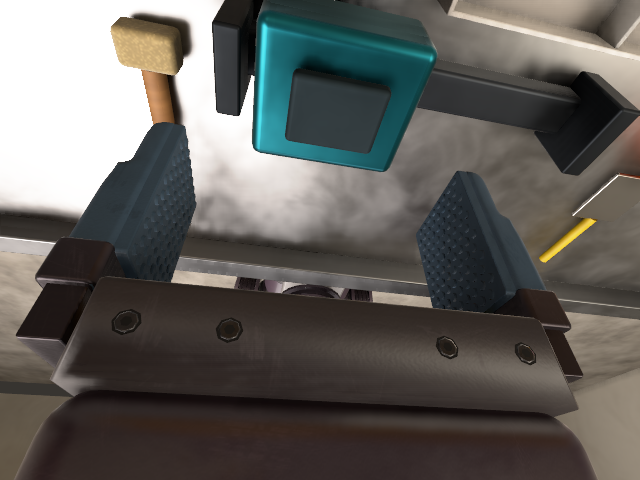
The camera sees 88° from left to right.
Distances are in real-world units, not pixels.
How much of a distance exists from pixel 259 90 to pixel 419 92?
0.283 ft

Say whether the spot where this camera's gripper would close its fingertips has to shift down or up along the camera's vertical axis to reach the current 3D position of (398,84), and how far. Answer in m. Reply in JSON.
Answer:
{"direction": "up", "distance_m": 0.062}

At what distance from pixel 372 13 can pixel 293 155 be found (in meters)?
0.088

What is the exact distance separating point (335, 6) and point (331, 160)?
82 mm

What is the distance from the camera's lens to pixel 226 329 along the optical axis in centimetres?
6.1

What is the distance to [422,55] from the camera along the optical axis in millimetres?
166

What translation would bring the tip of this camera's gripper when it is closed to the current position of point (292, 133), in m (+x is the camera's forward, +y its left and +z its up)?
(0.059, 0.015, 0.040)

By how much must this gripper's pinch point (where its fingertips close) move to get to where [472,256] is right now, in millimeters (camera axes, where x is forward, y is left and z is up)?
(-23, -49, -25)

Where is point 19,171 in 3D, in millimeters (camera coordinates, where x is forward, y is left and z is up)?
(311, 280, 64)

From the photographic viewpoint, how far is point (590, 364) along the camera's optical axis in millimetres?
3209

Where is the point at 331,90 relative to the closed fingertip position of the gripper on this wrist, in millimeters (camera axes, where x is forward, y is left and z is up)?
(40, -6, 56)

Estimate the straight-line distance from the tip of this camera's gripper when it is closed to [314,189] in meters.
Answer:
0.199

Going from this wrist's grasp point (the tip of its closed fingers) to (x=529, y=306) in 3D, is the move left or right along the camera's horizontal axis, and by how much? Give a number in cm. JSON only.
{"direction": "right", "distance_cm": 5.4}

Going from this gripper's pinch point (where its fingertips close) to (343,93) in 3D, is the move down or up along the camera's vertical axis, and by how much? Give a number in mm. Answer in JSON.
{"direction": "up", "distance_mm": 55}

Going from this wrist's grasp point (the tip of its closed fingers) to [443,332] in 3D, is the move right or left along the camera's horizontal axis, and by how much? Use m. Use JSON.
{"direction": "right", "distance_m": 0.026}

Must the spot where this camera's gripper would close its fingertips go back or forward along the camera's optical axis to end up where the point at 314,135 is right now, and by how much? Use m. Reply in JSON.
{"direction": "forward", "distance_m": 0.060}

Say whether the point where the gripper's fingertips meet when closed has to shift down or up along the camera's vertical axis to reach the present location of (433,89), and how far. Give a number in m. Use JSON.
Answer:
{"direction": "up", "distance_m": 0.082}

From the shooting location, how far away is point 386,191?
1.077 ft

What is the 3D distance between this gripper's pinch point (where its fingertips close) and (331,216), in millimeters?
227

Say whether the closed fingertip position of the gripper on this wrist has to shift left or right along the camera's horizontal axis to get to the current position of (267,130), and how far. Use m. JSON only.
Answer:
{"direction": "left", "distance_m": 0.031}
